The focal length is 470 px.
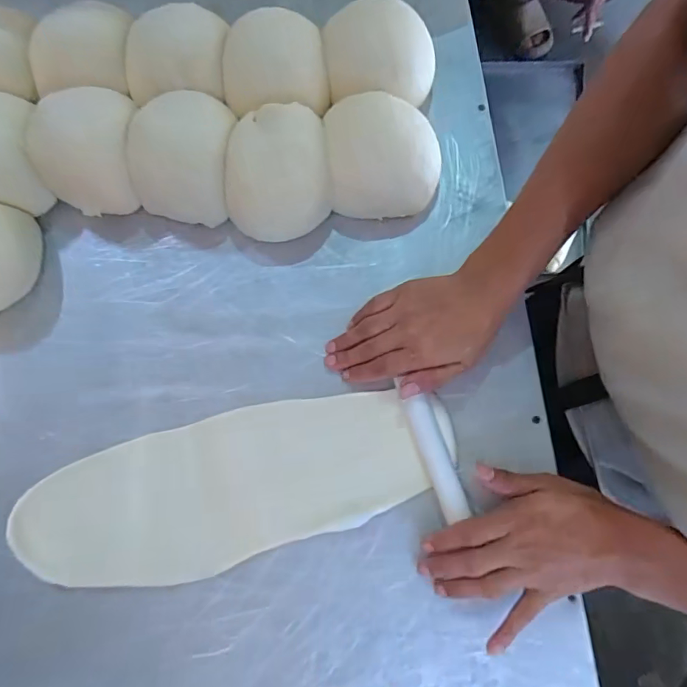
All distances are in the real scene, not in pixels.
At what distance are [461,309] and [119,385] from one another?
0.314 m

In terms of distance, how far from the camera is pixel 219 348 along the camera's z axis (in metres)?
0.441

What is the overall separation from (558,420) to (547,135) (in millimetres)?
1204

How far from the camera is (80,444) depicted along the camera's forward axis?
1.398ft

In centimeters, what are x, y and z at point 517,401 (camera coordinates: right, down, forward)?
(15.5, 5.1, 41.9)

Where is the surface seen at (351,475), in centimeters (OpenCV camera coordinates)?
(0.7, 11.4, 40.7)

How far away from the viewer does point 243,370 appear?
1.435 feet

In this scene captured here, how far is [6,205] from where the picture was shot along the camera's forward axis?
444 mm

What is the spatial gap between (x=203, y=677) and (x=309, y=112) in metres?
0.495

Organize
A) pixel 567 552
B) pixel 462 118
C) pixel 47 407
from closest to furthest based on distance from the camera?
pixel 567 552
pixel 47 407
pixel 462 118

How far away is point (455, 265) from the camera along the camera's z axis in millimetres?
454

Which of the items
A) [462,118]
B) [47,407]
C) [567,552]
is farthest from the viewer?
[462,118]

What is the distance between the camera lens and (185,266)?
0.461 metres

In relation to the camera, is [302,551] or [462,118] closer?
[302,551]

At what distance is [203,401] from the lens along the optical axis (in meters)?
0.429

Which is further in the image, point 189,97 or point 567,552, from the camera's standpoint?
point 189,97

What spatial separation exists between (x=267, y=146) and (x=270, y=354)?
0.192 meters

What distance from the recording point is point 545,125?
4.551ft

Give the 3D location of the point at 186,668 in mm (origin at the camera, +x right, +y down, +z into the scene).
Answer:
(-128, 263, 382)

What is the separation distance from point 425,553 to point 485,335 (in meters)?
0.181

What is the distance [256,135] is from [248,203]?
2.40 inches

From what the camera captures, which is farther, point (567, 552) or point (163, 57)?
point (163, 57)

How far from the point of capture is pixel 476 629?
14.90 inches
